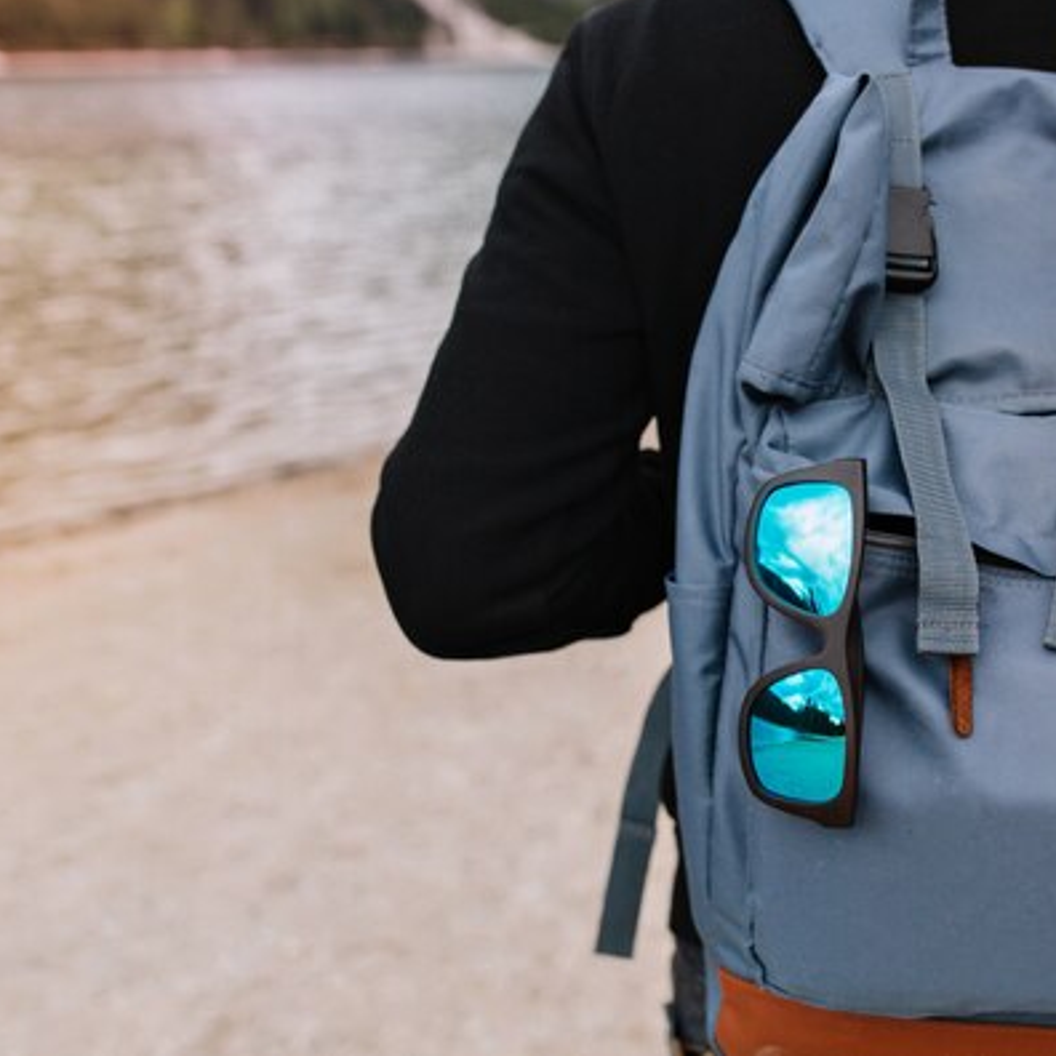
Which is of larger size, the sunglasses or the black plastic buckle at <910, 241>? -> The sunglasses.
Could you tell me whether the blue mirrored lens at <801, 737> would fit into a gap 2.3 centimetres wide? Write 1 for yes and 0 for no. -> 0
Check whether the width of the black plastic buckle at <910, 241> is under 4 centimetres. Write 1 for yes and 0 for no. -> 1
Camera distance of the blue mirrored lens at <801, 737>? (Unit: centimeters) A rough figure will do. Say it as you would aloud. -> Ninety-five centimetres.
